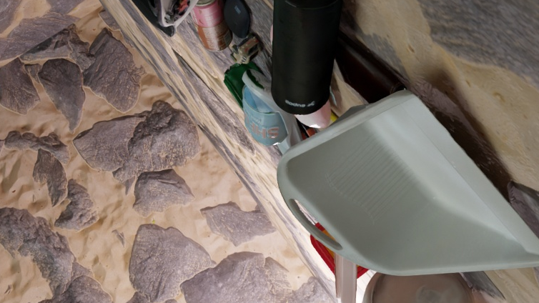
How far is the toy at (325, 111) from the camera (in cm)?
88.3
